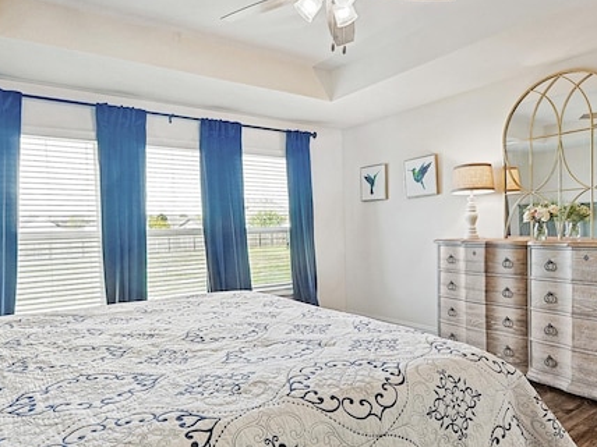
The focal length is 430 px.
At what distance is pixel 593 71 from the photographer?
9.71ft

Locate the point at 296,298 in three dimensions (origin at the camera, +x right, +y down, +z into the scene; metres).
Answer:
(-0.02, 0.80, 4.54)

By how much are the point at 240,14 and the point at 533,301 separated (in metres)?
2.49

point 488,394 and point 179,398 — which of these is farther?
point 488,394

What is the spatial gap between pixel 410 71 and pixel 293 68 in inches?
40.8

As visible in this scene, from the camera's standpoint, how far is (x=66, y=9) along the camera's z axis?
283cm

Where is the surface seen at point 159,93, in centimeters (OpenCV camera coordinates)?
(-116, -108, 368)

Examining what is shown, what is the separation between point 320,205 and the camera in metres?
4.87

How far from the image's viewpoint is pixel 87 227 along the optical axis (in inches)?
140

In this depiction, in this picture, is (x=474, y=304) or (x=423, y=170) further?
(x=423, y=170)

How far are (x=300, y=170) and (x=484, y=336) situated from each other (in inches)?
96.1

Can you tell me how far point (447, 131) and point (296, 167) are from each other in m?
1.52

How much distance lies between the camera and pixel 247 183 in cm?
438

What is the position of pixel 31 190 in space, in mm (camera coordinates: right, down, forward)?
(-2044, -252, 3352)

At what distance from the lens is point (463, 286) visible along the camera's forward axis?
328cm

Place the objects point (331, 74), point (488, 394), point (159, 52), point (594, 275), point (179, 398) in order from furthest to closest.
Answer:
point (331, 74)
point (159, 52)
point (594, 275)
point (488, 394)
point (179, 398)

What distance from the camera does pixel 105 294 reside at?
3506 millimetres

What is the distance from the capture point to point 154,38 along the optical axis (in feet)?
10.3

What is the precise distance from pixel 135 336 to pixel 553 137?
308 centimetres

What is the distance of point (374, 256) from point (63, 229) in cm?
299

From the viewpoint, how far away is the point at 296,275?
4.53 meters

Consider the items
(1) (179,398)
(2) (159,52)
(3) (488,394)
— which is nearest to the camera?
(1) (179,398)
